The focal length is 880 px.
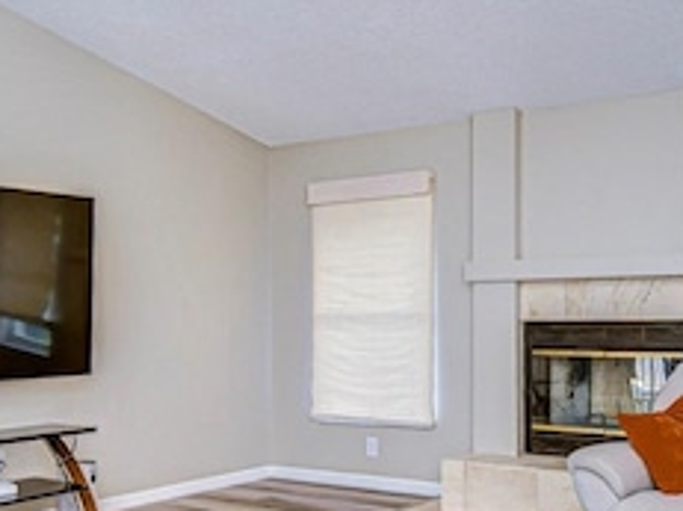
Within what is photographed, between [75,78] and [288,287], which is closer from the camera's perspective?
[75,78]

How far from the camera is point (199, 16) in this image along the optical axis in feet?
15.4

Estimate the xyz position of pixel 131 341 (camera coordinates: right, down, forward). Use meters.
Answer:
(-1.17, 0.50, 5.32)

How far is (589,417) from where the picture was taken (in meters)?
4.77

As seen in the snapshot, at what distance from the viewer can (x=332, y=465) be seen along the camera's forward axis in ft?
19.2

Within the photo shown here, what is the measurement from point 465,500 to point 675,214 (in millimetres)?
1941

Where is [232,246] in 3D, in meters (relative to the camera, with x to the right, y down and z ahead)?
(-0.68, -0.05, 6.03)

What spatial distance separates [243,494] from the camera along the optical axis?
5.56 meters

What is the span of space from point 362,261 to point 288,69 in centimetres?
135

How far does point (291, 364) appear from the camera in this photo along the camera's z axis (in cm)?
613

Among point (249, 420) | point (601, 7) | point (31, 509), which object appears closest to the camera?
point (601, 7)

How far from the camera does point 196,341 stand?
5716 millimetres

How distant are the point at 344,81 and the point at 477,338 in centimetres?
168

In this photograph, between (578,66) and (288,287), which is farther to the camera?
(288,287)

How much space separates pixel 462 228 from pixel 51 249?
225 cm

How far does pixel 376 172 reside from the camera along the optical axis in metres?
5.72

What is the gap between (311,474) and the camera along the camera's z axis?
19.4ft

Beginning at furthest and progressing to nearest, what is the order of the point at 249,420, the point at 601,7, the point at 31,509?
the point at 249,420 → the point at 31,509 → the point at 601,7

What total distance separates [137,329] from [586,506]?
3.06 m

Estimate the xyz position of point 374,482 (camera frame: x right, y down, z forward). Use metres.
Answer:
(0.23, 1.46, 5.60)

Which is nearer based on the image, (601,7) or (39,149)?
(601,7)

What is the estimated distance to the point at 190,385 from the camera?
565cm

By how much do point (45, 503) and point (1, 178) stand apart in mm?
1718
